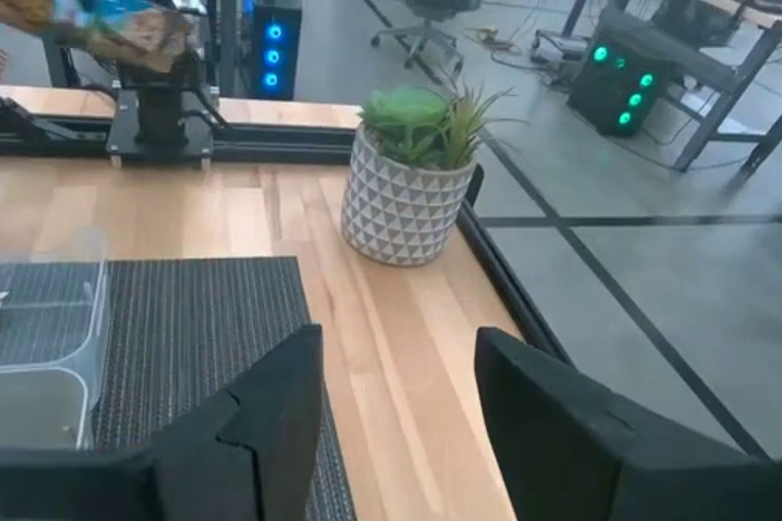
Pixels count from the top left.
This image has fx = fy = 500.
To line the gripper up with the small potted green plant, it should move 55 millimeters right and 7 millimeters up.
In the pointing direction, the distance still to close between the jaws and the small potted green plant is 415 millimeters.
